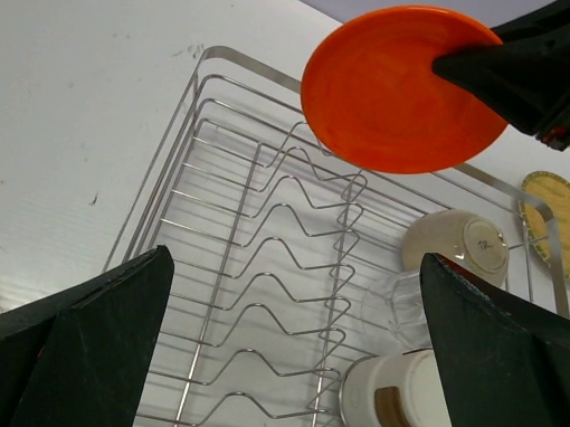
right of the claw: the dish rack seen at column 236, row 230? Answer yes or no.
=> no
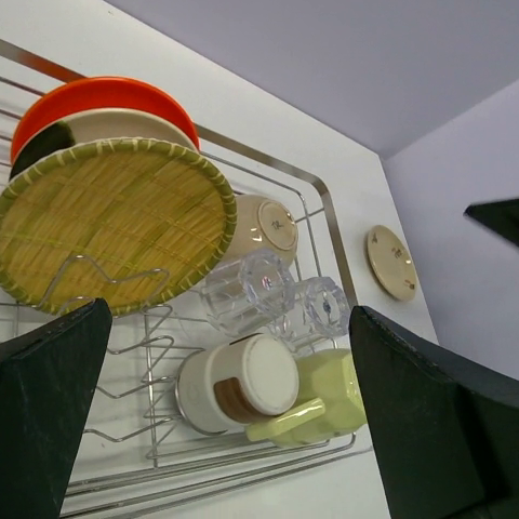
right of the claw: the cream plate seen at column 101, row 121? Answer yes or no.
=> no
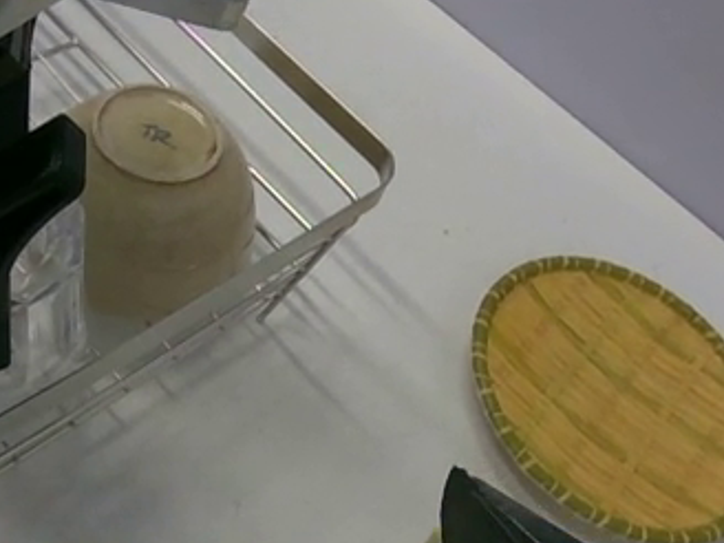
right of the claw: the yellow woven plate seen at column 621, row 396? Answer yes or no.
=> yes
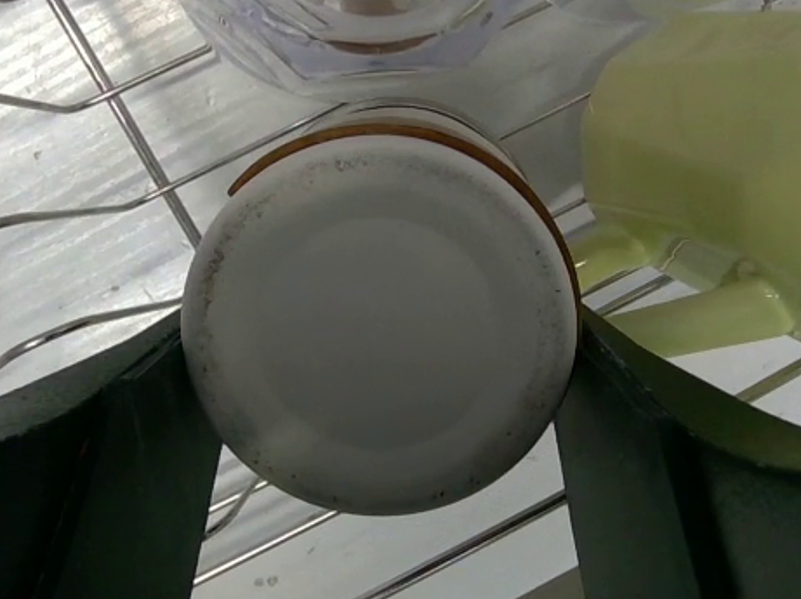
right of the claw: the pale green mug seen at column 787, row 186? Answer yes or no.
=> yes
